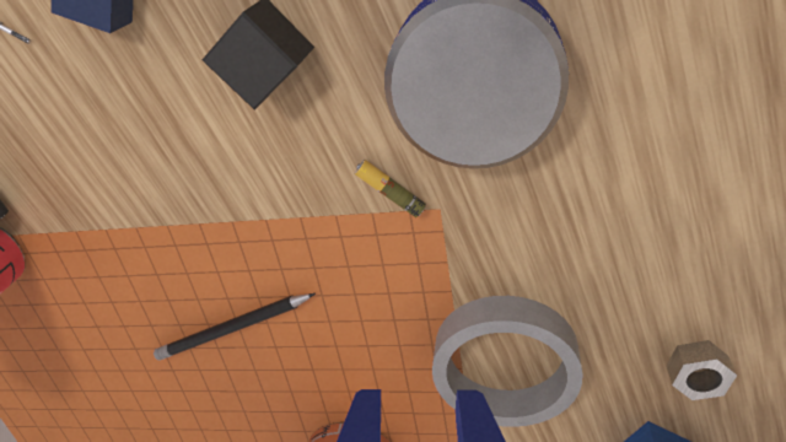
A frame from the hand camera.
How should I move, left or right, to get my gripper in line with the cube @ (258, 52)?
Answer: left
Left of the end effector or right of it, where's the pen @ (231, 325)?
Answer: left
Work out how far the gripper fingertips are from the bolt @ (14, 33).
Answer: 32.9 cm
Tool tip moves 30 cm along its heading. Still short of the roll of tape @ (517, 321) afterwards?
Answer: no
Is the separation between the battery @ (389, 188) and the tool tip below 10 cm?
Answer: no
